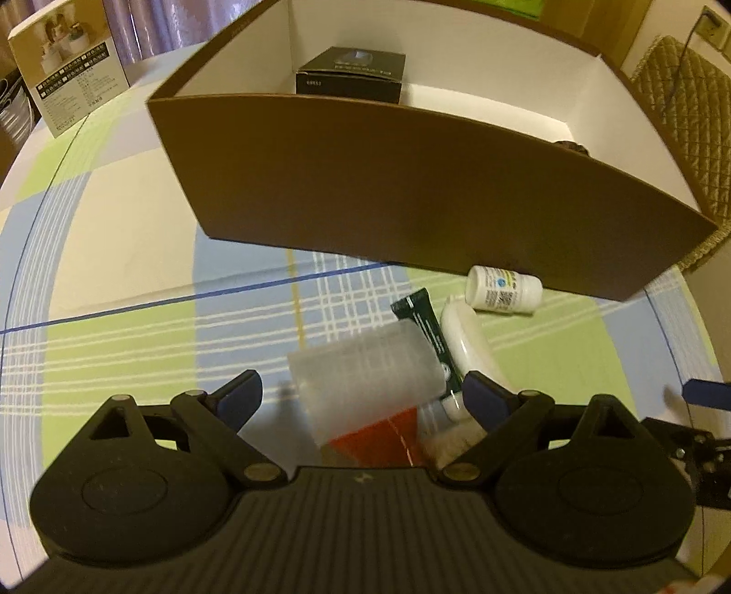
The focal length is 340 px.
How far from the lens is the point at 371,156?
0.144 metres

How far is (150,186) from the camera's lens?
0.248 meters

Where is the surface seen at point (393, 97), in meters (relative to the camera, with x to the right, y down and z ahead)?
(0.021, -0.144, 0.220)

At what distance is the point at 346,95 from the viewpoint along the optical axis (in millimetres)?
221

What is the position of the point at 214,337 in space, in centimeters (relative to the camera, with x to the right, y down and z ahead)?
(-9.4, 2.8, 19.8)

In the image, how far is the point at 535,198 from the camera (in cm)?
14.9

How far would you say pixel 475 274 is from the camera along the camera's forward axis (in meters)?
0.206

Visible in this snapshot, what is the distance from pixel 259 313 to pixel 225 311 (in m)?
0.023

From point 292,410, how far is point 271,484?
0.426ft

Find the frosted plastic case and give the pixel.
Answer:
(366, 370)

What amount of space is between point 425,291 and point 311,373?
86 millimetres

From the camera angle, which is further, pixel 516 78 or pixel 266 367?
pixel 516 78

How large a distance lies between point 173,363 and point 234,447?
150 millimetres

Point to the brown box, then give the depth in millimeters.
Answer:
[411, 201], 168 millimeters

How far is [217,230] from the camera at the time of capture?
0.704ft

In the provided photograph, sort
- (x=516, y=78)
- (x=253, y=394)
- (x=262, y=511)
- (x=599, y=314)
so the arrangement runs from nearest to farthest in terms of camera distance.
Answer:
(x=262, y=511) → (x=253, y=394) → (x=599, y=314) → (x=516, y=78)

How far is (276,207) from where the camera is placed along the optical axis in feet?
0.612

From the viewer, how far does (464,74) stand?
1.002ft

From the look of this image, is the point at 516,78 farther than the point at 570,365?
Yes
